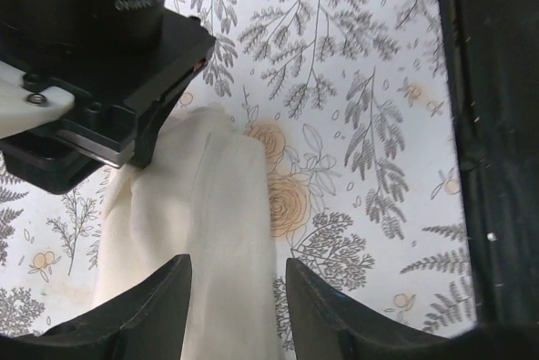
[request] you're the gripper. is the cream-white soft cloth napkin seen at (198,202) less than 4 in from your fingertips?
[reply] Yes.
